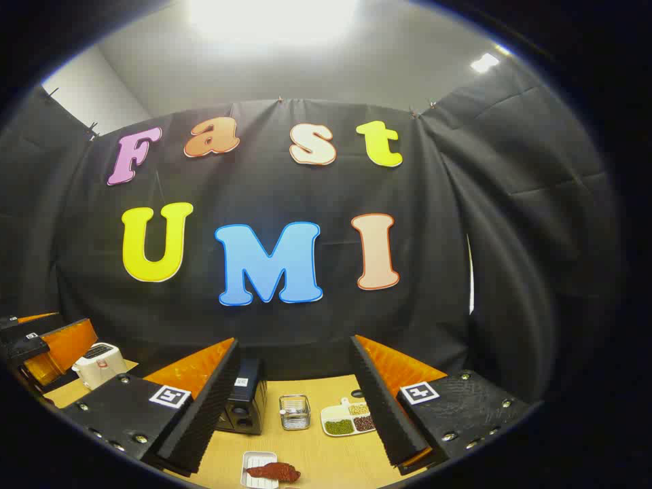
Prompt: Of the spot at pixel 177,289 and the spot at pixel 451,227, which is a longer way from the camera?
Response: the spot at pixel 451,227

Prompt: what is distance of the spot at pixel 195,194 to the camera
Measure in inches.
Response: ~25.8 inches

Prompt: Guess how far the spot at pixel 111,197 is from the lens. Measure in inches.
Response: ~20.7 inches

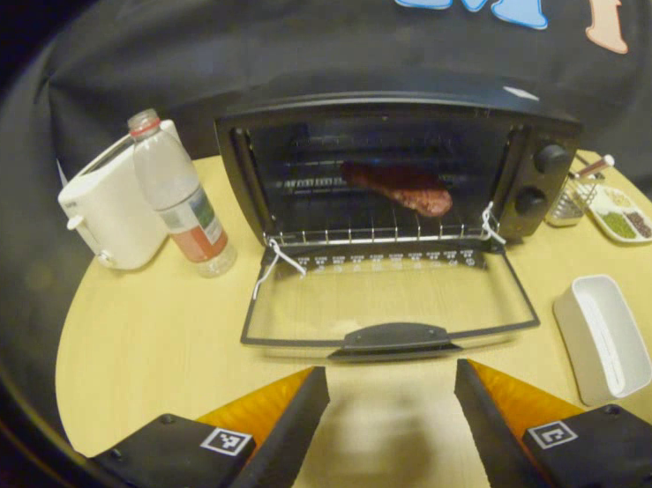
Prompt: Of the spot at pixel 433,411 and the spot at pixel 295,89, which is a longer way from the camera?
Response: the spot at pixel 295,89

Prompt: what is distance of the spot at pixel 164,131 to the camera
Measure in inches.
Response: ~8.9 inches

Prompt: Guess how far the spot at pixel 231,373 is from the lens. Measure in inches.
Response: ~9.6 inches

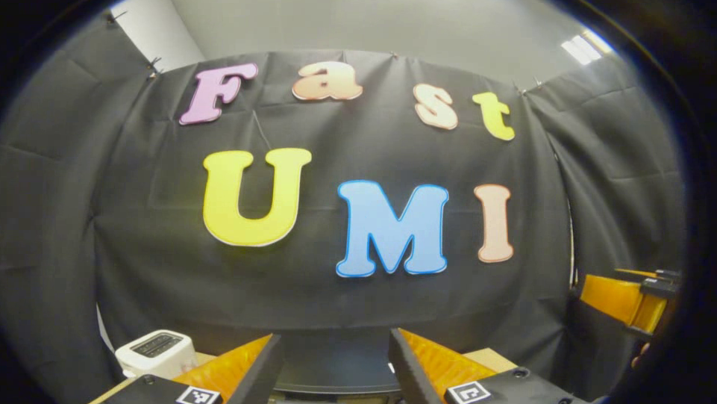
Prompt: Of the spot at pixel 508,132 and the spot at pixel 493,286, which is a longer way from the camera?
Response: the spot at pixel 508,132

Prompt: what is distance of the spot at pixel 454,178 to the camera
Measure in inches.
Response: ~30.7 inches

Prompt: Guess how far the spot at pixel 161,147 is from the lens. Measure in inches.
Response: ~25.4 inches

